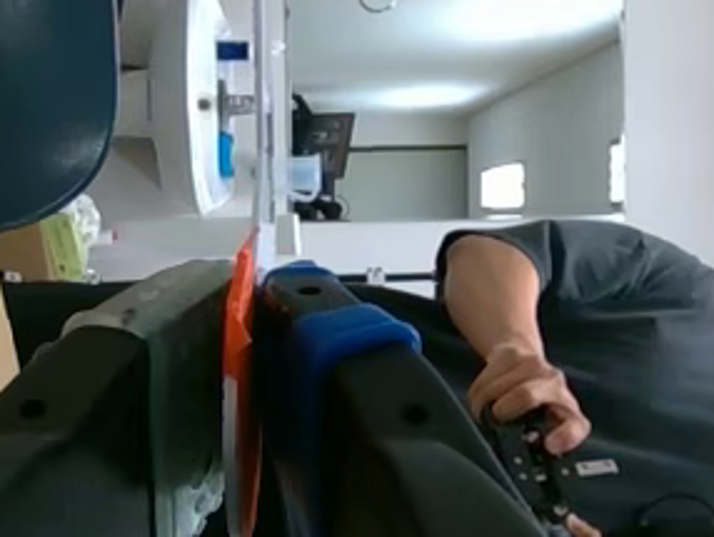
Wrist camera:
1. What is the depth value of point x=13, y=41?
Around 534 millimeters
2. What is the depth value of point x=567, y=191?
Around 2948 millimeters
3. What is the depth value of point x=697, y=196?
Around 2632 millimeters
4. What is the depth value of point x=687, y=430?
Around 1071 millimeters
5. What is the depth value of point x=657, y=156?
Around 2632 millimeters
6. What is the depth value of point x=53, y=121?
Around 571 millimeters
